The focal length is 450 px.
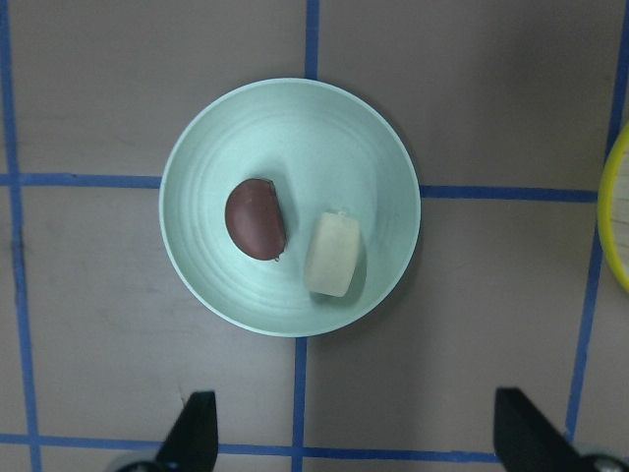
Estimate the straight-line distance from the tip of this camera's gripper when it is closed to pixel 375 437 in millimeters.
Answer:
280

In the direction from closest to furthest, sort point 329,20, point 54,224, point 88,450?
point 329,20 < point 54,224 < point 88,450

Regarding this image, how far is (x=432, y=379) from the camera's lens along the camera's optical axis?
398 mm

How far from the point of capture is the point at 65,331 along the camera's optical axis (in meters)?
0.396

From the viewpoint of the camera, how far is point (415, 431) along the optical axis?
40.7cm

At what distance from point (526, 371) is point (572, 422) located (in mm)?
66

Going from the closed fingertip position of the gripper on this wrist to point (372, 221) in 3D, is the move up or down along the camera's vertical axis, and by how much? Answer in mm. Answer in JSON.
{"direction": "up", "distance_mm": 69}

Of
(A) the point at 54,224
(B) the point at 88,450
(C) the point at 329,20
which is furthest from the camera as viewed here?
(B) the point at 88,450

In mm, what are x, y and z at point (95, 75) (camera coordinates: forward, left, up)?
(357, 176, 126)

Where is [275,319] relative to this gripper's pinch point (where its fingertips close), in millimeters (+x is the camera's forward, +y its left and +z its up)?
(213, 47, -11)

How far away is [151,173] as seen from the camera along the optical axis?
14.59 inches

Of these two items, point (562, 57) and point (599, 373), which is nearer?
point (562, 57)

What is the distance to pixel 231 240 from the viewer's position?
37.5 centimetres

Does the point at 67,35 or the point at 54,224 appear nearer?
the point at 67,35

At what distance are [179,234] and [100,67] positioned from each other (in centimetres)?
14.5

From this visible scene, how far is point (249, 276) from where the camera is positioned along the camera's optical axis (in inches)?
14.95

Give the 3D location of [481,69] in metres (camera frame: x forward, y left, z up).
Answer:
(0.351, -0.125, 0.128)

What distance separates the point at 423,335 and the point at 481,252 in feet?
0.283

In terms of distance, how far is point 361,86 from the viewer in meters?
0.355

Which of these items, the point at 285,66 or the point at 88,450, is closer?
the point at 285,66

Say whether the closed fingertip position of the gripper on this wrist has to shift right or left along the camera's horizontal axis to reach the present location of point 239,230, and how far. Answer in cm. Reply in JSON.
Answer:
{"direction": "left", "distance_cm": 7.0}

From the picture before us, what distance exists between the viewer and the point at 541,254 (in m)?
0.376

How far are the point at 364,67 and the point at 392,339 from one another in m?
0.226

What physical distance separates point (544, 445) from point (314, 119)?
287 millimetres

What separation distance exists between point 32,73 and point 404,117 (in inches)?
11.65

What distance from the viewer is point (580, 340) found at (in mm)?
388

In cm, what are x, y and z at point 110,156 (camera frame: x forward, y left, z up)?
(36.9, 16.9, 6.4)
